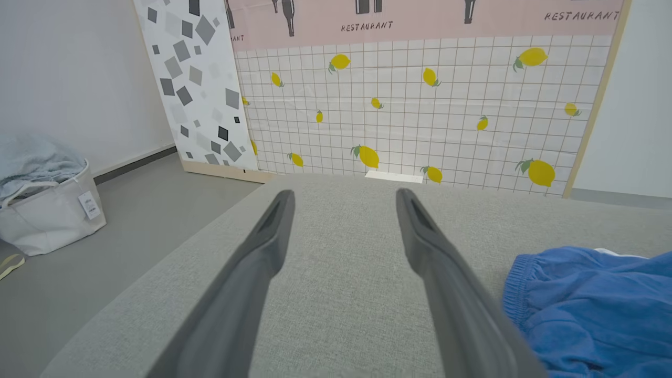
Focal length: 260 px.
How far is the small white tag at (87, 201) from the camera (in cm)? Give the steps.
Actual size: about 10.8 cm
Edges: (83, 193), (95, 217)
Size in the image = sqrt((95 - 83)^2 + (217 - 193)^2) = 27 px
Depth = focal length * actual size / size in the image = 260 * 10.8 / 27 = 104.0 cm
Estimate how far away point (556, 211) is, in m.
0.368
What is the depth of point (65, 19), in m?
1.204
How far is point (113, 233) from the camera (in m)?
1.053
